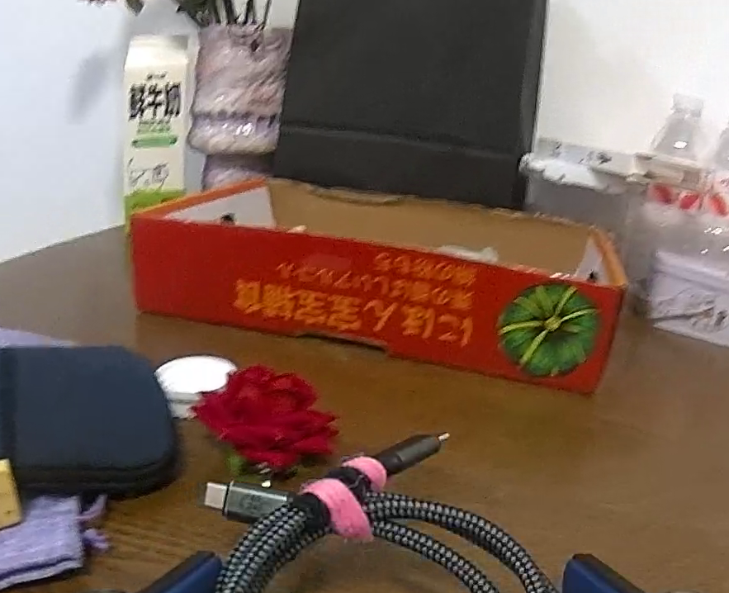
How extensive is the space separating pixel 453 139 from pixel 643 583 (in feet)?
1.482

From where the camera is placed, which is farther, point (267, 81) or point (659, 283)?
point (267, 81)

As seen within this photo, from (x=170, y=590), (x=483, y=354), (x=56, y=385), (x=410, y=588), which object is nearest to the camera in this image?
(x=170, y=590)

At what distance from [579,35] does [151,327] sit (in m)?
0.520

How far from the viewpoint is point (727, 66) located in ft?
1.768

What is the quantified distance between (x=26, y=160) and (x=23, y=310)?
669mm

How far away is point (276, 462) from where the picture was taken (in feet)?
0.761

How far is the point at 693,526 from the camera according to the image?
0.227m

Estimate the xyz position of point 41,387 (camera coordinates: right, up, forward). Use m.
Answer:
(-0.127, -0.030, 0.215)

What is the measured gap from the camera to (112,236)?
0.661 meters

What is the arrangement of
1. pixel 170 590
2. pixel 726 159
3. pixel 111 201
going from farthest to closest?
pixel 111 201
pixel 726 159
pixel 170 590

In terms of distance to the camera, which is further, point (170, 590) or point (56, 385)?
point (56, 385)

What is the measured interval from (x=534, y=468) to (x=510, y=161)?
35.2 cm

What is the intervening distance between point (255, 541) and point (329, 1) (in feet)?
1.911

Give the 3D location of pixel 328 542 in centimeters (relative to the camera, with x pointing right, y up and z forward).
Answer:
(-1.3, -8.7, 20.6)

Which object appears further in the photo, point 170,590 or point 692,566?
point 692,566

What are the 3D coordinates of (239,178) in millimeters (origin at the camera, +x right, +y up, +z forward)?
(-138, 134, 669)

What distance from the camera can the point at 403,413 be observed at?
308mm

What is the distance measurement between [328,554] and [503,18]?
1.607ft

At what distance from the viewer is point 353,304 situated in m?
0.373

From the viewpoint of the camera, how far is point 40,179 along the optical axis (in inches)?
36.93

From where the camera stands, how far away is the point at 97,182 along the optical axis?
0.891 metres

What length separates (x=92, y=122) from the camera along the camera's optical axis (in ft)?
2.846
